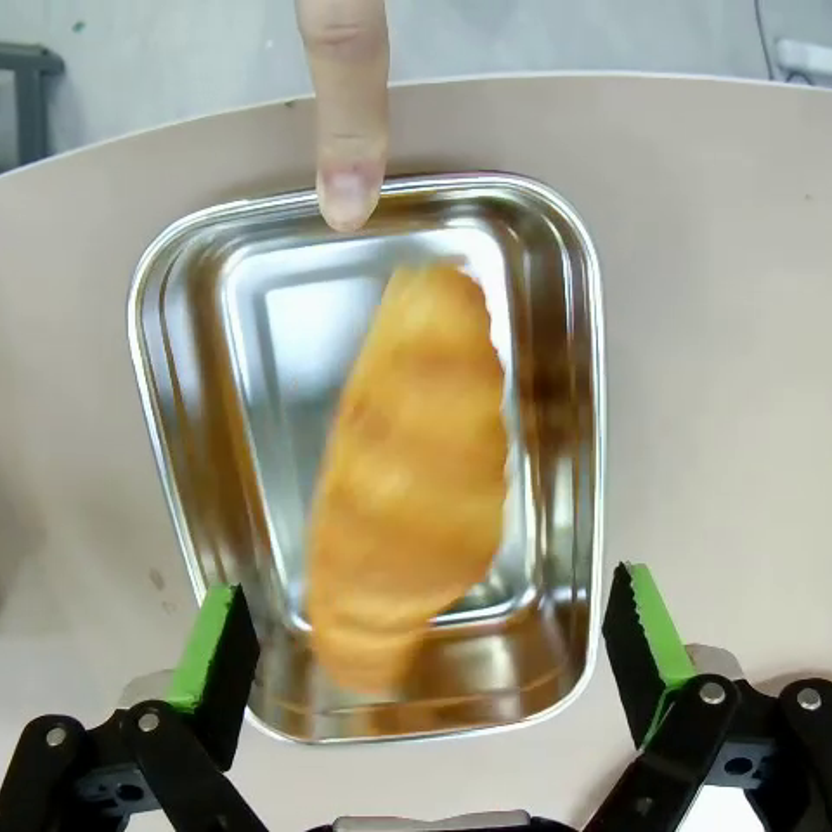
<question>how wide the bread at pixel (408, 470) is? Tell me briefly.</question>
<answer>Probably around 5.3 centimetres.</answer>
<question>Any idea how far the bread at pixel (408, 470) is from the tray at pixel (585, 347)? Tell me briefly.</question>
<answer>Estimated: 6.0 centimetres.</answer>
